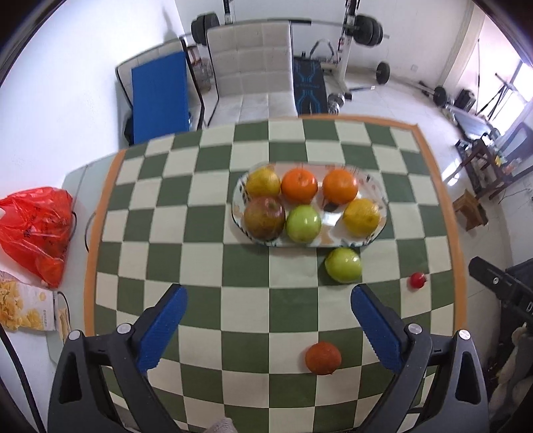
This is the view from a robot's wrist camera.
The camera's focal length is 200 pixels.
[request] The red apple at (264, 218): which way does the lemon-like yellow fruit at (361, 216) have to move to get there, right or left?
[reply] Left
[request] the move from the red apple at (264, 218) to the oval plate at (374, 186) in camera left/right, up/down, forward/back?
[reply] Right 20.5 centimeters, up 6.4 centimeters, forward 5.2 centimeters
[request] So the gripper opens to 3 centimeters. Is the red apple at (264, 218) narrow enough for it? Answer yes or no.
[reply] No
